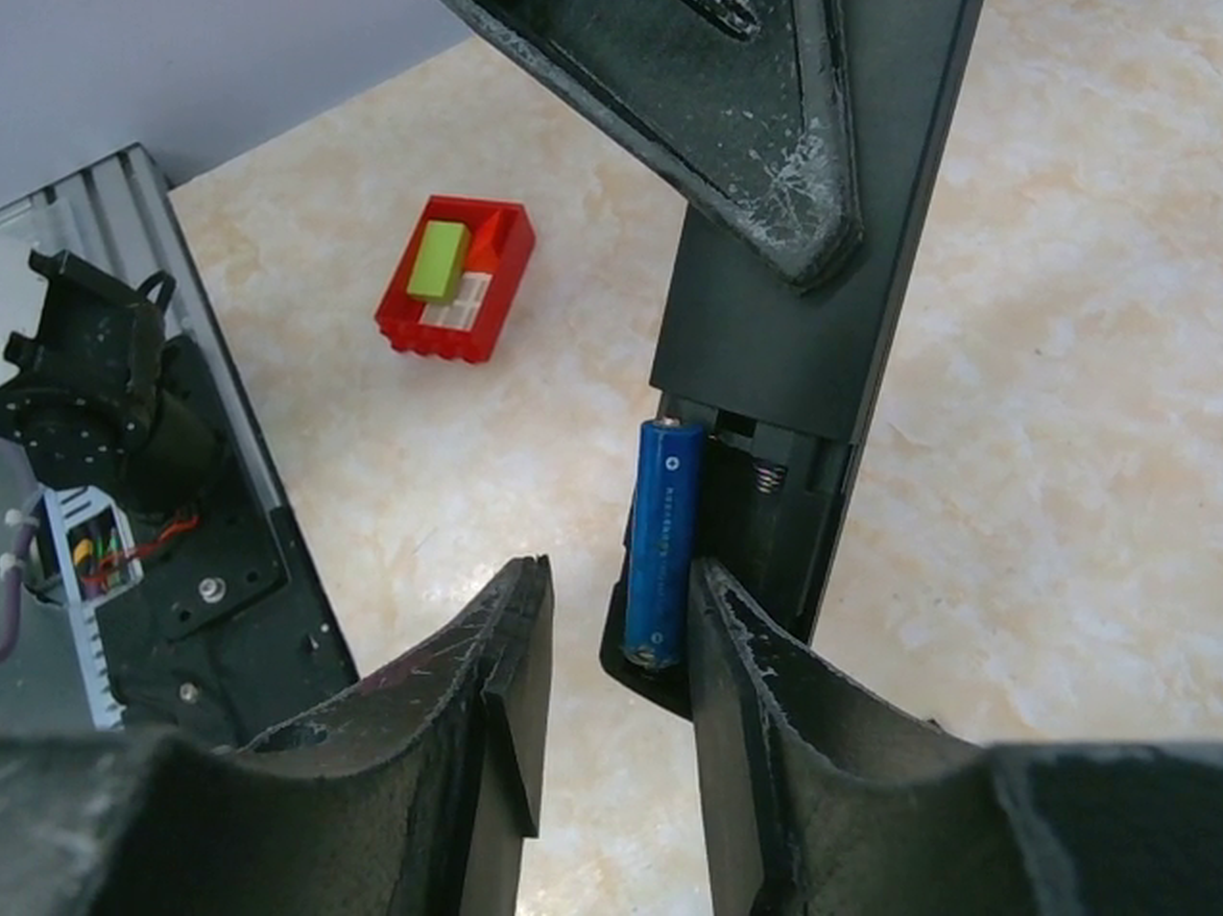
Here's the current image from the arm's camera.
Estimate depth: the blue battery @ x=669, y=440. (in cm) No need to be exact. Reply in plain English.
Measured from the camera, the blue battery @ x=669, y=440 is 14 cm away.
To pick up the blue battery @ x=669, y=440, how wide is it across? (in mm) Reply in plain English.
The blue battery @ x=669, y=440 is approximately 11 mm in width.
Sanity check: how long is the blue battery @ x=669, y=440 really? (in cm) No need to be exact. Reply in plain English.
Taking its longest dimension, the blue battery @ x=669, y=440 measures about 4 cm.
